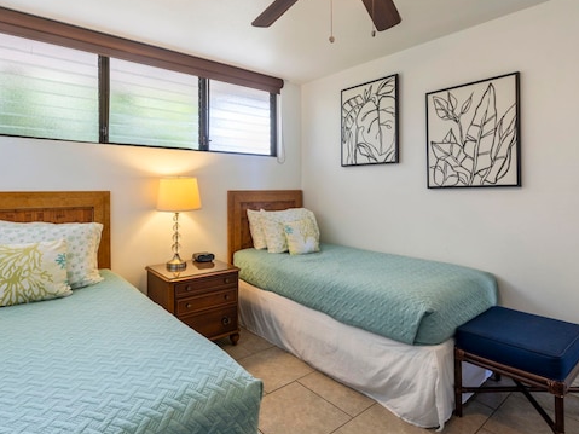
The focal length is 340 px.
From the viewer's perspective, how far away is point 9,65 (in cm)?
209

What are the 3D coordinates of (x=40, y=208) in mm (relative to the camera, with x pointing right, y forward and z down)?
(-1686, 2156, -59)

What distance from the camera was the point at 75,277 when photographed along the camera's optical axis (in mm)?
1911

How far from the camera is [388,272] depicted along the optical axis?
7.74 ft

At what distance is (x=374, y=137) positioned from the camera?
308 centimetres

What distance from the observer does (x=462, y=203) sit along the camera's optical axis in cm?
261

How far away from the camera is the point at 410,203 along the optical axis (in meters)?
2.90

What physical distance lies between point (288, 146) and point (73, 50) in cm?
211

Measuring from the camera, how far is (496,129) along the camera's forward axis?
239cm

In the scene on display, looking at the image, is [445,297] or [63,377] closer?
[63,377]

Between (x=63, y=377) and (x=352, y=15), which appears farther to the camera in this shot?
(x=352, y=15)

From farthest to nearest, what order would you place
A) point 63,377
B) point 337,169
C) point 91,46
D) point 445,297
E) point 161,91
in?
point 337,169 → point 161,91 → point 91,46 → point 445,297 → point 63,377

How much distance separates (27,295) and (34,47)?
1.71 metres

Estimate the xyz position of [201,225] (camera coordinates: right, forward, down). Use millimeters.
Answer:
(-798, 2972, 71)

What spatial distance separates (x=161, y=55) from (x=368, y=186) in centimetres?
213

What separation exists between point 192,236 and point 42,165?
1.24 meters

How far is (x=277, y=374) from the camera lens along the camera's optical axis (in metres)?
2.31

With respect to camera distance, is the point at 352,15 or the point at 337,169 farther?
the point at 337,169

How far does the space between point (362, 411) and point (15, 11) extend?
3258mm

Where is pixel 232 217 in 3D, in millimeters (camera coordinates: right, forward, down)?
(-544, 3146, -5)

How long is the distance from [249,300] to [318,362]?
811 millimetres

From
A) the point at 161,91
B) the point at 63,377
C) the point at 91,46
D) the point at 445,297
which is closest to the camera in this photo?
the point at 63,377

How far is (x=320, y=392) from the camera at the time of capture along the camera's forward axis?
2142 mm
